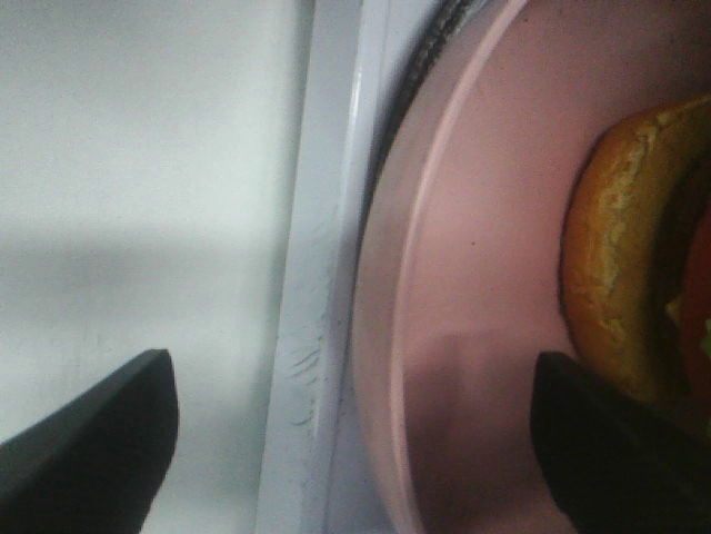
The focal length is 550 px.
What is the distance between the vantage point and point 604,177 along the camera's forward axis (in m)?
0.184

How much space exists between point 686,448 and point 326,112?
0.116 meters

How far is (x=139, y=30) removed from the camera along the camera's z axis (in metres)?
0.161

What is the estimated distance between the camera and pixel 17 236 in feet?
0.497

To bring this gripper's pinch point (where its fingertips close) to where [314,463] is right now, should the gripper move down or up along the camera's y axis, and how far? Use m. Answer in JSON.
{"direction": "down", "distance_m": 0.029}

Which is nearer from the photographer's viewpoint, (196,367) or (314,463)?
(314,463)

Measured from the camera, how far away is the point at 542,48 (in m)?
0.173

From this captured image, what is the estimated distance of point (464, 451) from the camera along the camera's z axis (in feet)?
0.573

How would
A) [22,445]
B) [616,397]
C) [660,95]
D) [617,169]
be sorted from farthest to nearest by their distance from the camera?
[660,95] → [617,169] → [616,397] → [22,445]

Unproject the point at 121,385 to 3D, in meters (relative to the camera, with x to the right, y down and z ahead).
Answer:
(-0.040, 0.024, 0.096)

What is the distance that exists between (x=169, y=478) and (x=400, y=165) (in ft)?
0.434

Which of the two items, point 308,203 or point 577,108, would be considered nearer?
point 308,203

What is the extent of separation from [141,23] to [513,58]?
110 mm

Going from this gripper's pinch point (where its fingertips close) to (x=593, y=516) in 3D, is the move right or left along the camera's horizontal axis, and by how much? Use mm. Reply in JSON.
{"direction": "right", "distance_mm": 41}

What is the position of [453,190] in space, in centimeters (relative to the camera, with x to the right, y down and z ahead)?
(2.9, -1.6, 16.7)

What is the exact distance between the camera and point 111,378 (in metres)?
0.100

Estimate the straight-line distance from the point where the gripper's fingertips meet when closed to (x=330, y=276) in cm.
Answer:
3.7

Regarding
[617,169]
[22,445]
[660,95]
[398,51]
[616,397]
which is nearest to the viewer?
[22,445]

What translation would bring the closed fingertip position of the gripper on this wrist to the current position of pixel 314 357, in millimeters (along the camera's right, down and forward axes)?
(-12, 0, 32)

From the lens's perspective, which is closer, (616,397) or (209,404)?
(616,397)

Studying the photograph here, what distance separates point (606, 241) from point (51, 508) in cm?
16.6

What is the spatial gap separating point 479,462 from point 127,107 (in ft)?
0.501

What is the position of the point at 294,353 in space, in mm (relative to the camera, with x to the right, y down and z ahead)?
(-18, 32, 163)

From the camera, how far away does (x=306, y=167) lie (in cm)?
16.4

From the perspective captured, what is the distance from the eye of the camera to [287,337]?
167 millimetres

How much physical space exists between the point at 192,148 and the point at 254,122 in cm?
2.2

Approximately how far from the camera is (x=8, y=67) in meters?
0.145
